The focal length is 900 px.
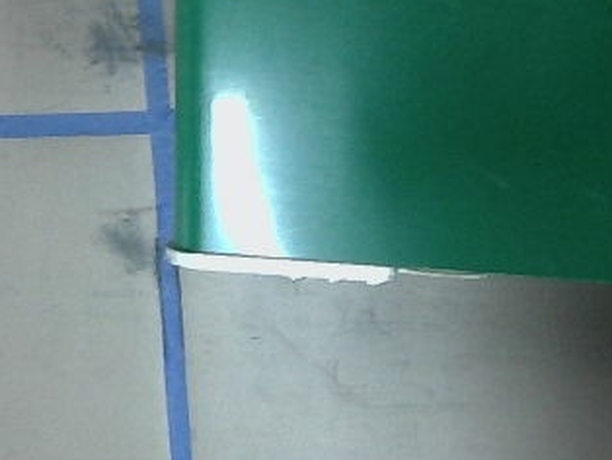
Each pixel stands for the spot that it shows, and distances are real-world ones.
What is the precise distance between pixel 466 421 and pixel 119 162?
0.190m

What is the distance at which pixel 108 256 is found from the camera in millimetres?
399

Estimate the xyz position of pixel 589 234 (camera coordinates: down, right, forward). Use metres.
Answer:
(0.002, 0.096, 0.306)

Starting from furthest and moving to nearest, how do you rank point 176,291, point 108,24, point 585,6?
point 176,291 > point 108,24 > point 585,6

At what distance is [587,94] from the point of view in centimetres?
29.6

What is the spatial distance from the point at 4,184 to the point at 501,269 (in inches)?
8.65

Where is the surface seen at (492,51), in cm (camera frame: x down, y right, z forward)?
(-5.9, 6.1, 29.6)

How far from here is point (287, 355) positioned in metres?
0.401

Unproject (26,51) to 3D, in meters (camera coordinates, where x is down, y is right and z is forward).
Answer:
(-0.075, -0.118, 0.381)

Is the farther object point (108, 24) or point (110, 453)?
point (110, 453)

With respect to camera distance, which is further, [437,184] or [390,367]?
[390,367]

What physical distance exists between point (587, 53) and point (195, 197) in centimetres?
14.0

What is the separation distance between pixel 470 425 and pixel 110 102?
211mm

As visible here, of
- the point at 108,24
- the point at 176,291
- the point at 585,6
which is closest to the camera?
the point at 585,6

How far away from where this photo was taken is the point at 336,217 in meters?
0.313

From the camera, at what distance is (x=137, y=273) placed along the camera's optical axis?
399 mm

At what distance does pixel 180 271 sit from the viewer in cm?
39.7

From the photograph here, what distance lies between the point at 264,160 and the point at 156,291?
4.52 inches

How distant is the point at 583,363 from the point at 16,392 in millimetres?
257

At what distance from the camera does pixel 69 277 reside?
0.404 metres

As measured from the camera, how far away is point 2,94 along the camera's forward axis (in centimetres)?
38.7

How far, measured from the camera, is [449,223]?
0.310 meters
